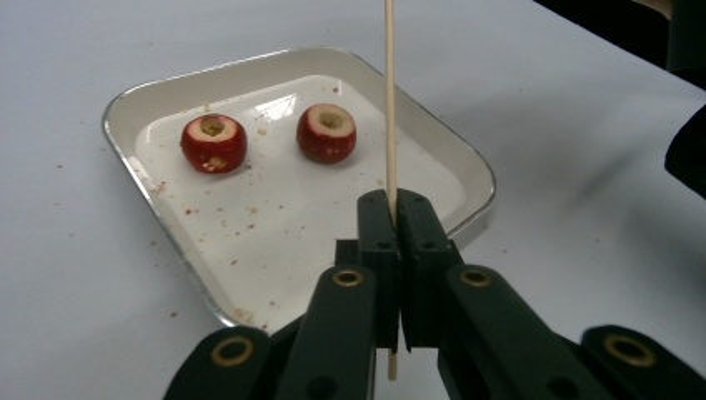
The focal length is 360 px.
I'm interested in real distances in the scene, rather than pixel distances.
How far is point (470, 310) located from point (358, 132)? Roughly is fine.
162 millimeters
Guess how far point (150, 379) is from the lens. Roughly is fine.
117 millimeters
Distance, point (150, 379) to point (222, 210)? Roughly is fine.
69 millimeters
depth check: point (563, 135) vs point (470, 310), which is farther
Point (563, 135)
